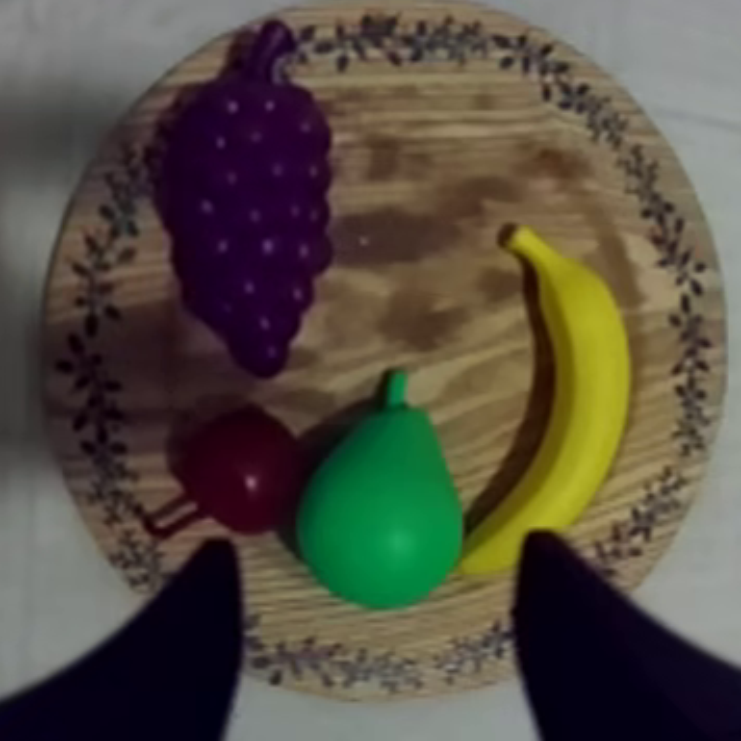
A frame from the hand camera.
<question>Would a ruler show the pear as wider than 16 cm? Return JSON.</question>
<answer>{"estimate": false}</answer>
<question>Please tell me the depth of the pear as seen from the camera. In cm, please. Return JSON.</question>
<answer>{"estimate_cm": 31}</answer>
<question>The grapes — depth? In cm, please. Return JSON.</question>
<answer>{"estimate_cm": 30}</answer>
